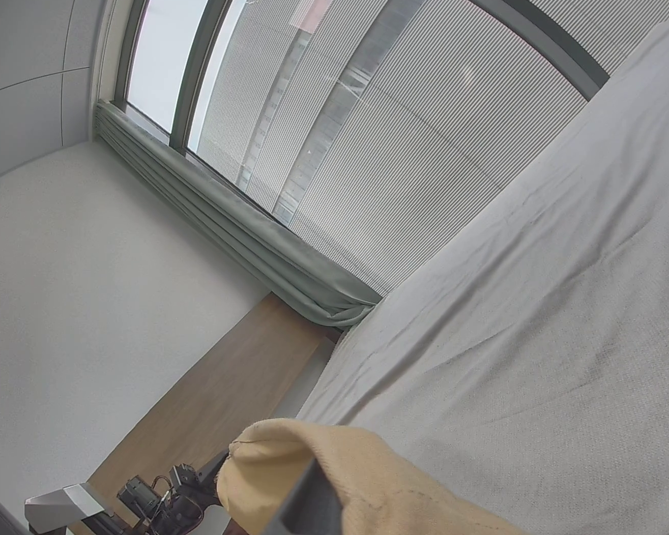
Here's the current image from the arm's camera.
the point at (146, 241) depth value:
1.319 meters.
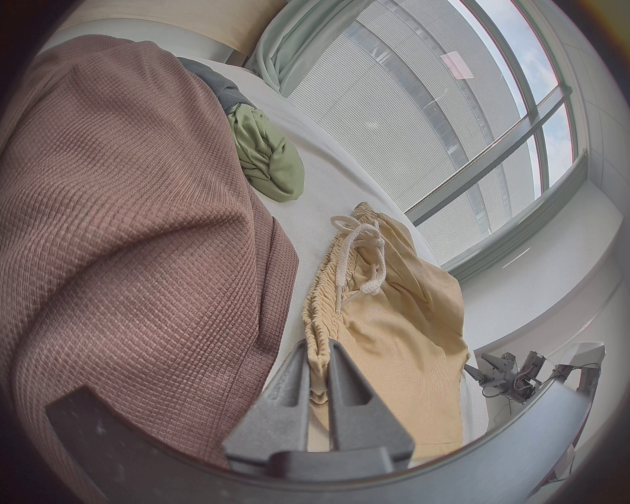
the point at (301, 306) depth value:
0.119 meters.
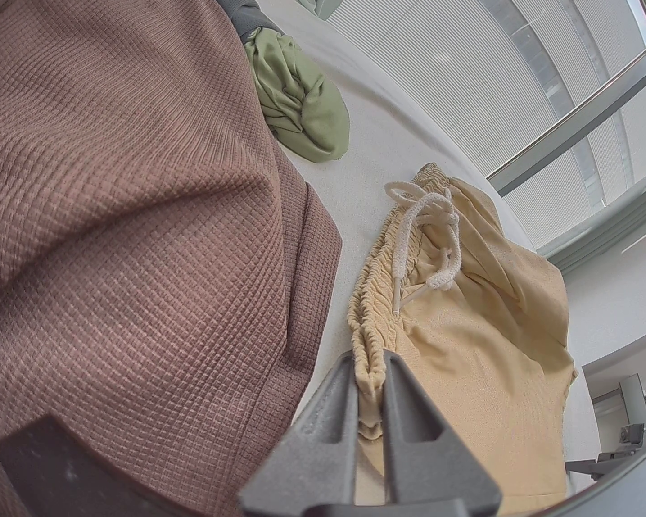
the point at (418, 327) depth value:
0.122 meters.
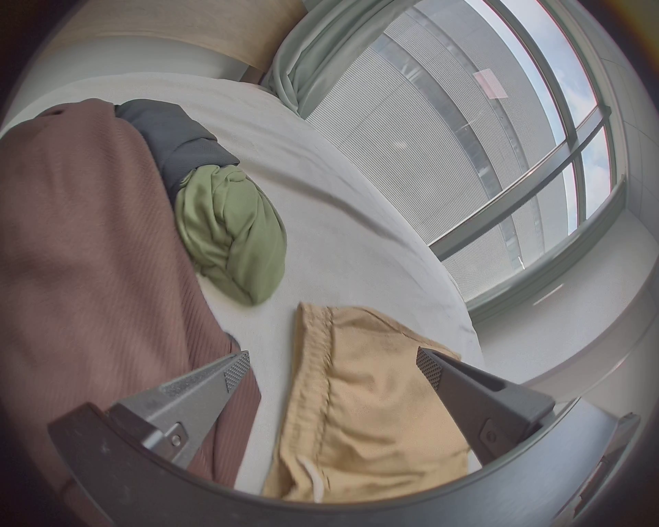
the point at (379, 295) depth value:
0.286 meters.
